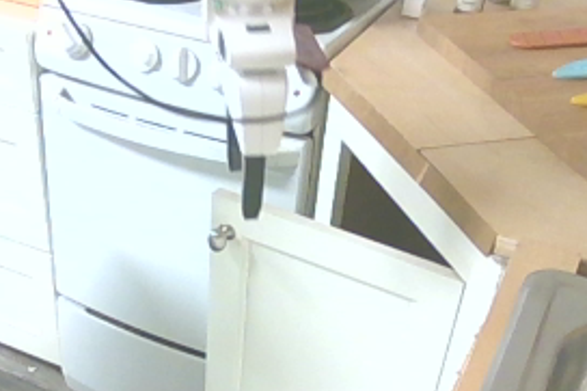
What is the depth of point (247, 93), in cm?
76.5
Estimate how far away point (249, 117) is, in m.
0.773
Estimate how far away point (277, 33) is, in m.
0.772
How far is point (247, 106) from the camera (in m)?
0.768
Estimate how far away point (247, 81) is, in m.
0.767
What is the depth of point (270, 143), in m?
0.789
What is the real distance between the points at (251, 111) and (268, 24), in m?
0.082
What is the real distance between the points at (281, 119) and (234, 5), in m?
0.111
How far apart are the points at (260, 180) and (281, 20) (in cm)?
16.1
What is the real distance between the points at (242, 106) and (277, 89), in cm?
3.5
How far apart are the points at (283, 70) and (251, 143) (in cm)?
7.2
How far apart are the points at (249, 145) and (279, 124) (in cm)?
3.4
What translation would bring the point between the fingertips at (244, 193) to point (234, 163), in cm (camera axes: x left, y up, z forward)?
1.2, 3.7, 2.1
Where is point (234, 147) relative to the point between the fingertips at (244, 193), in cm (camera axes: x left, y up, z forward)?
1.2, 5.2, 0.9
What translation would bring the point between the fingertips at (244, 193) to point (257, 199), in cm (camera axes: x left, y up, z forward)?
-1.2, -1.3, -5.3
